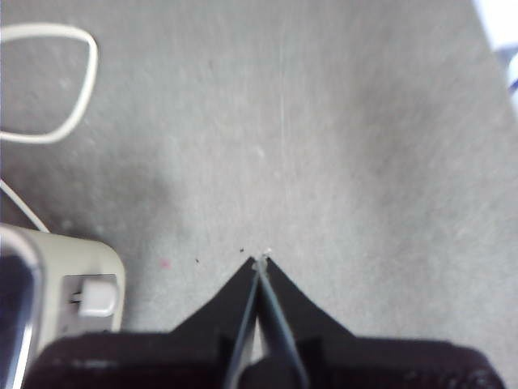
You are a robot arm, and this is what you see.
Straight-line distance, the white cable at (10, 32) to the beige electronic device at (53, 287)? My estimate is 0.386 m.
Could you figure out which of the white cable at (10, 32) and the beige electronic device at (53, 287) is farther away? That would be the white cable.
